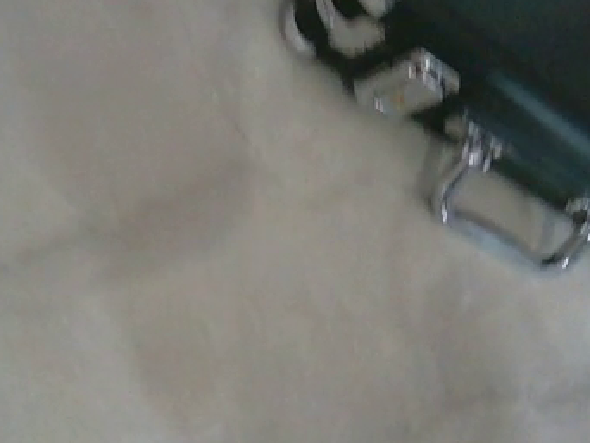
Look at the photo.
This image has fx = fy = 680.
1. Let me know the depth of the spot at <35, 407>. Give it in mm. Number only.
205
2. What's the depth to the spot at <121, 302>? Give it in mm. Number only.
228
3. For this image, determine the depth of the spot at <0, 254>. Give it in mm. Number only.
207
4. Can you tell how far the spot at <499, 237> is from the camera? Give it in mm. Number only.
344
5. Let me know the depth of the spot at <159, 192>. Give it in mm. Number only.
245
